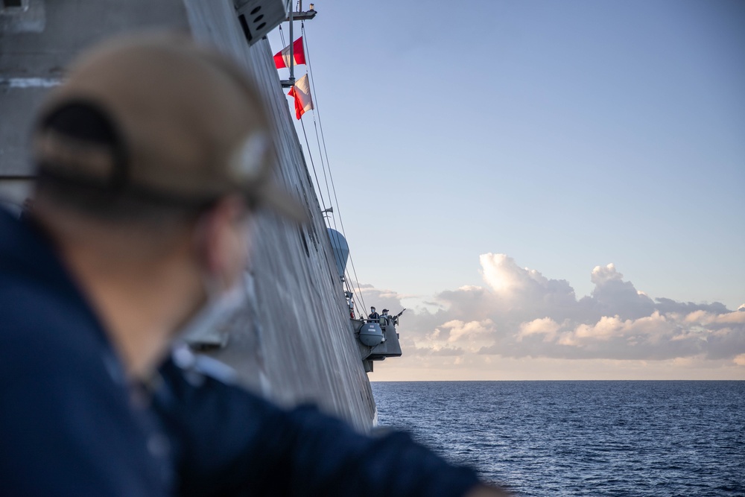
The tan baseball cap is at a depth of 73 cm.
The camera sees the spot at [215, 288] at a depth of 80 cm.
The depth of the spot at [48, 323] is 65 cm.
Looking through the camera, the spot at [189, 103] is about 74 cm away.
Looking through the camera, the spot at [157, 251] is about 74 cm away.
